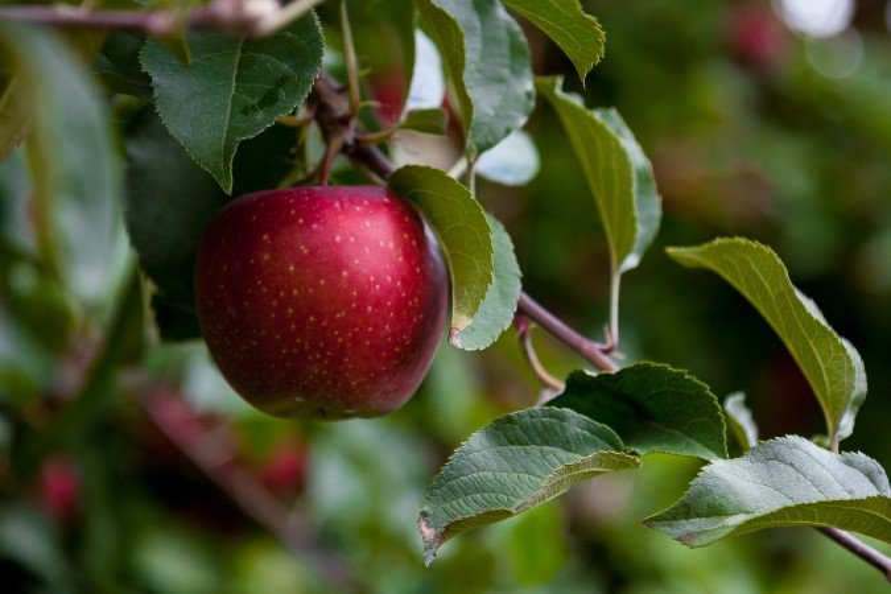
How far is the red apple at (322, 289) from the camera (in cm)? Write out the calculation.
Edges: (195, 302), (450, 302)
Real size ~ 6.9 cm
Size in pixels = 450 - 195 = 255 px
Focal length ~ 3690 px
Distance from the camera = focal length * real size / size in pixels = 3690 * 6.9 / 255 = 99.8 cm
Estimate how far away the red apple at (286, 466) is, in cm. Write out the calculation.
Edges: (286, 437), (286, 495)
Real size ~ 2.6 cm
Size in pixels = 495 - 437 = 58 px
Distance from the camera = focal length * real size / size in pixels = 3690 * 2.6 / 58 = 165.4 cm
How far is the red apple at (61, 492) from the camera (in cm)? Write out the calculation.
Edges: (58, 456), (61, 521)
Real size ~ 2.5 cm
Size in pixels = sqrt((61 - 58)**2 + (521 - 456)**2) = 65 px
Distance from the camera = focal length * real size / size in pixels = 3690 * 2.5 / 65 = 141.9 cm
